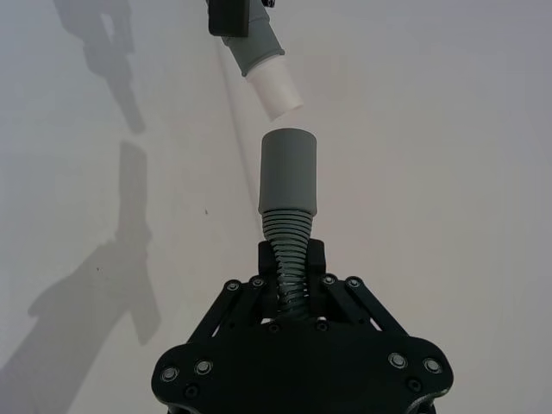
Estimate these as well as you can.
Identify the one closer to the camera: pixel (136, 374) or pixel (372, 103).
pixel (136, 374)
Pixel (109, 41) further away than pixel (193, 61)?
no
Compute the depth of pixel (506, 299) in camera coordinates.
426 mm
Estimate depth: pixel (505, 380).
424 mm
